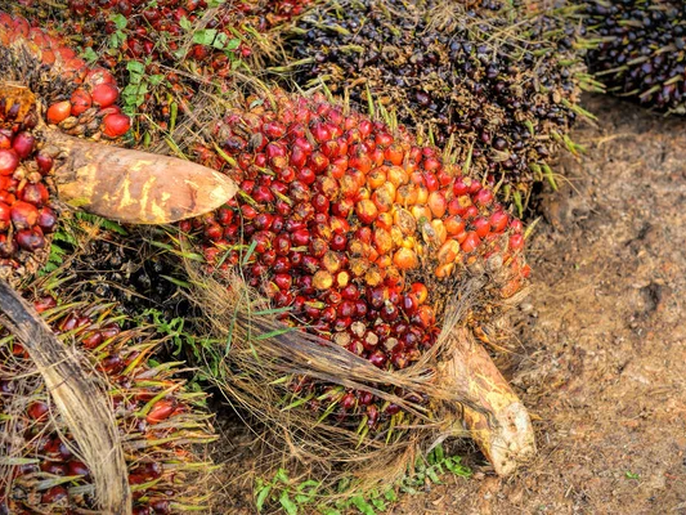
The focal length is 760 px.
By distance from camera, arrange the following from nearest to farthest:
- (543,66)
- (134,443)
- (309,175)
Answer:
(134,443) < (309,175) < (543,66)

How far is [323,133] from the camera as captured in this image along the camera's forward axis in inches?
104

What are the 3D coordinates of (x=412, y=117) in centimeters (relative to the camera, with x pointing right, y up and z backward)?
(29, 59, -319)

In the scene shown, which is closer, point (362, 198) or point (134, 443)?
point (134, 443)

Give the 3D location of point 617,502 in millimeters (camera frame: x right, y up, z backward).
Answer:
(983, -879, -2713)

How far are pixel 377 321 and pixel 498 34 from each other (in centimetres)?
150

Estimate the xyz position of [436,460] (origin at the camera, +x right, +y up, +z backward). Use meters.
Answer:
(0.36, -0.78, -2.92)

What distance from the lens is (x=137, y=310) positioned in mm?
2841

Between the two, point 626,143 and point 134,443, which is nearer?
point 134,443

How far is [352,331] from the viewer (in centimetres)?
256

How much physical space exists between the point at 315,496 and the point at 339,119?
53.7 inches

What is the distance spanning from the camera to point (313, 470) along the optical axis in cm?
287

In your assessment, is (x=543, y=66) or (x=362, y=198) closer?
(x=362, y=198)

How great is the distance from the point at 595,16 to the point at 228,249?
2.42 metres

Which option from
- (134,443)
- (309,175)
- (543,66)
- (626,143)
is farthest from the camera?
(626,143)

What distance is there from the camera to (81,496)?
2.07 meters

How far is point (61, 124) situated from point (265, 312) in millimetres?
891

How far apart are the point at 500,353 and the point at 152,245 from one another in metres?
1.49

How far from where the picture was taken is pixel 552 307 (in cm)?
341

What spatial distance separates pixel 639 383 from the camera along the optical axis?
3096 millimetres

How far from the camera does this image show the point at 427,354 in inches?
101

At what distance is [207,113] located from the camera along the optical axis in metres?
2.85

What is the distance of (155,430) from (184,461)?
0.13m
